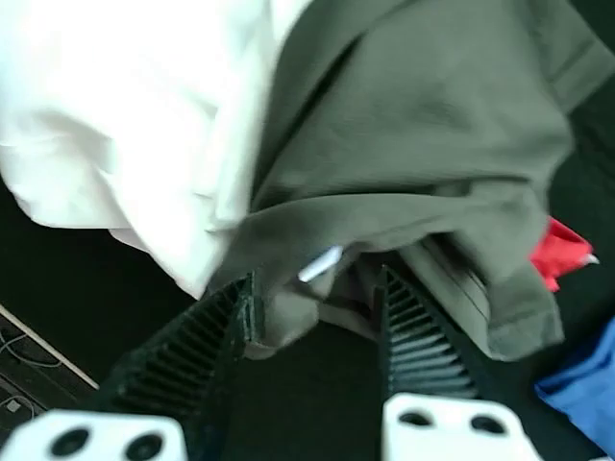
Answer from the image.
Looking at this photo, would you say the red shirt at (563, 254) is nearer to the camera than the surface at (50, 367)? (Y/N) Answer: Y
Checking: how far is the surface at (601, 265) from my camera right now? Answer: 9in
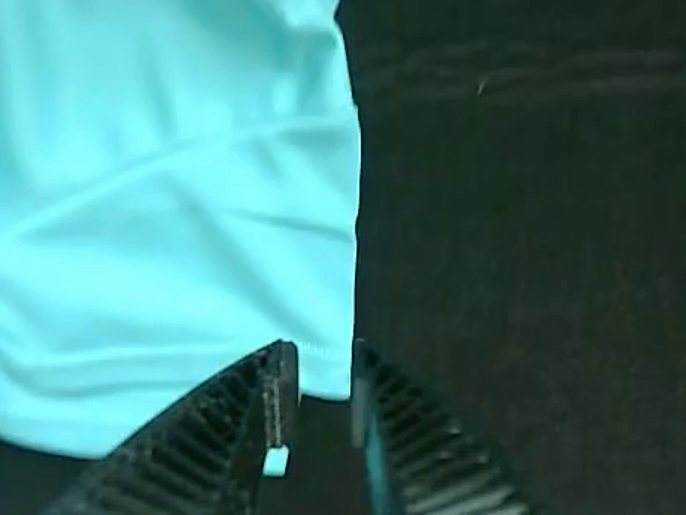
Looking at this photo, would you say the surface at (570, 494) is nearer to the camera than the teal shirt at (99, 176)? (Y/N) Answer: N
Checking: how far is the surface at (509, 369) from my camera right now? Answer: 9in
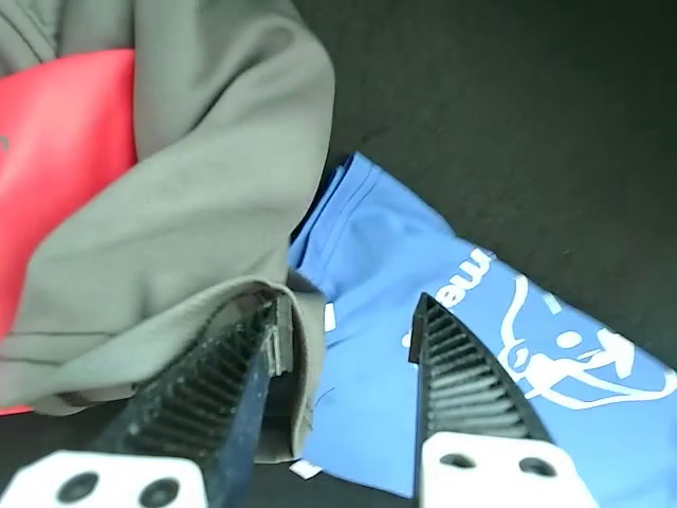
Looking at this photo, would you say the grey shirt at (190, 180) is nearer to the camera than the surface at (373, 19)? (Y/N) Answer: Y
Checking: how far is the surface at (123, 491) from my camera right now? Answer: 3in
